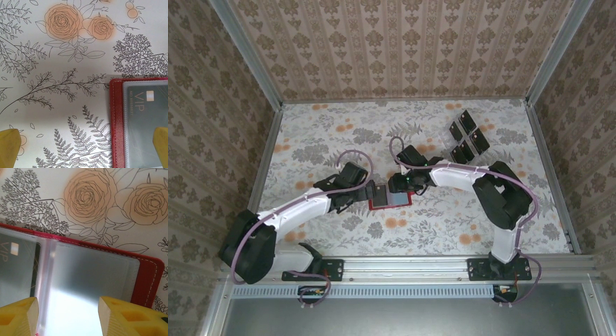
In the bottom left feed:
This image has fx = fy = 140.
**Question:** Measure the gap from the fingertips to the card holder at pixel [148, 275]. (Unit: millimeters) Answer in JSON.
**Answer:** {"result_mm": 57}

